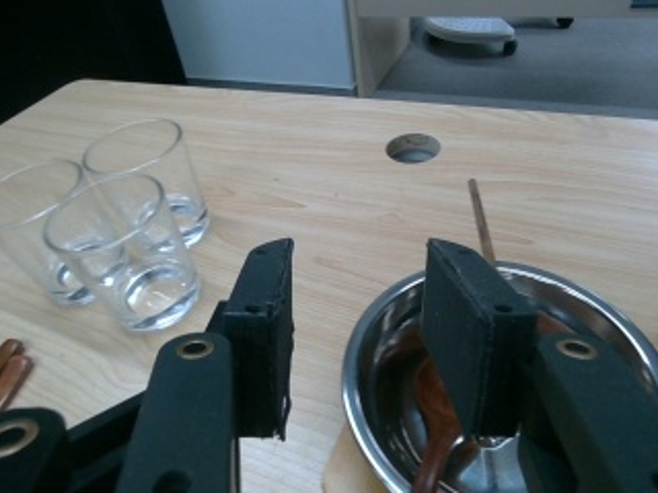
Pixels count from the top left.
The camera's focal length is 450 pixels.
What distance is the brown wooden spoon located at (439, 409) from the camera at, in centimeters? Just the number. 20.6
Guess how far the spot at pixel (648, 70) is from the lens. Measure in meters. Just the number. 1.564
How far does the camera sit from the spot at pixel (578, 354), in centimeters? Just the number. 6.8
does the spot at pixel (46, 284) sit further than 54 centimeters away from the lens No.
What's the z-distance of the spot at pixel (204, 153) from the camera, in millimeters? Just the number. 460
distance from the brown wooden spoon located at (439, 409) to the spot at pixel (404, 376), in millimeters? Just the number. 28
